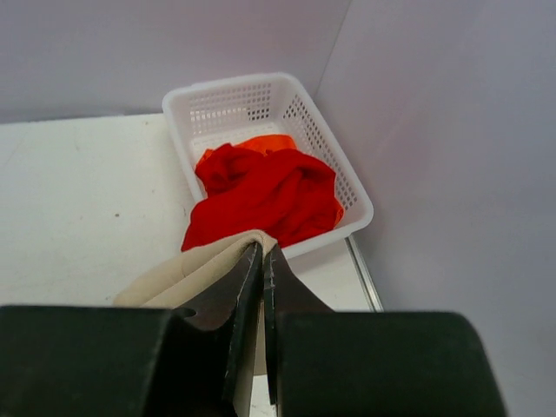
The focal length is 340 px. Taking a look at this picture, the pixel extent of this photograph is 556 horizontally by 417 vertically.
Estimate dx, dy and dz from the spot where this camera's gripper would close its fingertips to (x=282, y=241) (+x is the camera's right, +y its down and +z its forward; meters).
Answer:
(0.013, 0.025, 0.355)

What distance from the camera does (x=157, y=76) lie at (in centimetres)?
62.1

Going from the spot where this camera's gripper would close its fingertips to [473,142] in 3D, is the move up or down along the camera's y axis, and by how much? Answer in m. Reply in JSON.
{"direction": "up", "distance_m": 0.100}

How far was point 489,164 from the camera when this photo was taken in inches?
15.14

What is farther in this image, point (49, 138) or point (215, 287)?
point (49, 138)

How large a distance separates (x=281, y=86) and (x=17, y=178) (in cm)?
49.8

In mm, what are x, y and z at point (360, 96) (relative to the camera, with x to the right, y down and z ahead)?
(146, -207, 600)

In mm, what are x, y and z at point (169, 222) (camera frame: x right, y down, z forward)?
(-188, 16, 589)

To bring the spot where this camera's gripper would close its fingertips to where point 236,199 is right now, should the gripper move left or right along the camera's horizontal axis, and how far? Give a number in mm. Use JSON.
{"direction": "left", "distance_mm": 52}

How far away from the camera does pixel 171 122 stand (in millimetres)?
558

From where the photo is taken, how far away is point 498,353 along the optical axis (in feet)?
1.37

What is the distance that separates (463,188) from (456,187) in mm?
11

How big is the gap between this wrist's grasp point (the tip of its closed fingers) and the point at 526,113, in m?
0.34

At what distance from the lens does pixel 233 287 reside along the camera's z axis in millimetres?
95

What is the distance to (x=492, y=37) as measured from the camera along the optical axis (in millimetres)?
356

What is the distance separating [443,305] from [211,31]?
56.9 cm

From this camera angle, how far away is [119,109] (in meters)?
0.67

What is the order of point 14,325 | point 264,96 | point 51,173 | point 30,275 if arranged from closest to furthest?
point 14,325, point 30,275, point 51,173, point 264,96

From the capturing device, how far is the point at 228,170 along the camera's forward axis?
52.5cm

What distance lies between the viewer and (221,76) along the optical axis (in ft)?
2.15

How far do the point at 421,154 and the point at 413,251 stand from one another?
6.04 inches

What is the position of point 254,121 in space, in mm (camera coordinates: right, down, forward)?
(-50, -193, 710)

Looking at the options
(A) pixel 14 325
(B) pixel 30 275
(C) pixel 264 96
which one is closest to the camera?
(A) pixel 14 325

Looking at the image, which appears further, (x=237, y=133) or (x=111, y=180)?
(x=237, y=133)

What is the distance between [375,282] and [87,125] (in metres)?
0.62

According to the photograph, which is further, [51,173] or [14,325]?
[51,173]

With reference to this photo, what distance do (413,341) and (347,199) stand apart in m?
0.57
